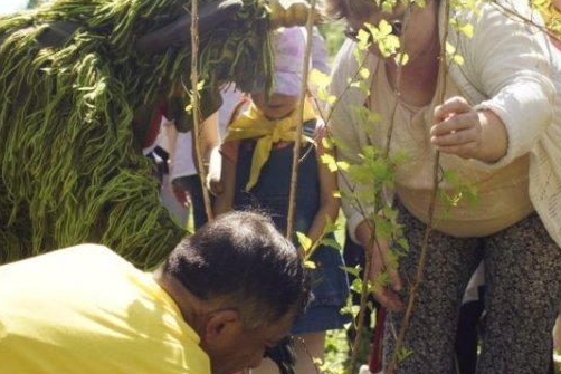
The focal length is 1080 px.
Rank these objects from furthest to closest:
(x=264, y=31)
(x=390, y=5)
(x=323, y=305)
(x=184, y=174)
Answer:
(x=184, y=174)
(x=323, y=305)
(x=264, y=31)
(x=390, y=5)

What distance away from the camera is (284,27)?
3092mm

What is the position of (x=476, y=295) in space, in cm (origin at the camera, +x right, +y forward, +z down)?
(73, 399, 40)

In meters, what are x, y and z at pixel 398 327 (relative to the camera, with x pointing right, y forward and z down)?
(0.36, 3.27, 0.43)

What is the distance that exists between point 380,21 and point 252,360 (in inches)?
35.5

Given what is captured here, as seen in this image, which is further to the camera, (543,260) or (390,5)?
(543,260)

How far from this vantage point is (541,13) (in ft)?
10.6

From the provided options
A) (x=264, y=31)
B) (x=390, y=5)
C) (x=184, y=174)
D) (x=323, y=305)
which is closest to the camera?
(x=390, y=5)

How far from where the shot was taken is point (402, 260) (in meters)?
3.27

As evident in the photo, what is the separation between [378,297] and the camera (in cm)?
313

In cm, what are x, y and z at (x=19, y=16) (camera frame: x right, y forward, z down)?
(-69, 290, -45)

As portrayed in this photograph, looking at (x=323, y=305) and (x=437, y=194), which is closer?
(x=437, y=194)

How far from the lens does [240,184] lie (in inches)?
155

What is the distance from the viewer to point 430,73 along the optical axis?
298 centimetres

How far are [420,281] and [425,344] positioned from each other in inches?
11.4

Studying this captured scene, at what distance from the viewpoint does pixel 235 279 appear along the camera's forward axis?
2063 millimetres

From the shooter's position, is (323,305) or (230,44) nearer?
(230,44)

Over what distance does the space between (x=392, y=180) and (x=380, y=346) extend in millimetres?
1800

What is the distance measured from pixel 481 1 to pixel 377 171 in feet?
2.13

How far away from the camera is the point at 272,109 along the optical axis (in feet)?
12.7

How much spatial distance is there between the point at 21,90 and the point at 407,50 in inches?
39.5

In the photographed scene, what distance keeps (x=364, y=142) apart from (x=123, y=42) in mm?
760

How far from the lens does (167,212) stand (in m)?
2.72
